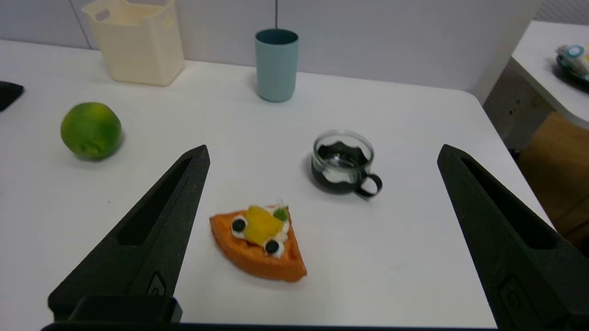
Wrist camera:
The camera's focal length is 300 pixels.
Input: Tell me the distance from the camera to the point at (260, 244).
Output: 27.8 centimetres
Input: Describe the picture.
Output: A black two-fingered gripper is over a white table with a green round object, a wedge-shaped toy with googly eyes, a clear cup with a black handle, a blue-green cup and a cream basket.
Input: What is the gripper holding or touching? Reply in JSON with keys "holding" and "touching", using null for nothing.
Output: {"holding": null, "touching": null}
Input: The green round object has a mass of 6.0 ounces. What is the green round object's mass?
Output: 6.0 ounces
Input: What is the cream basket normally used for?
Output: Storing or carrying things
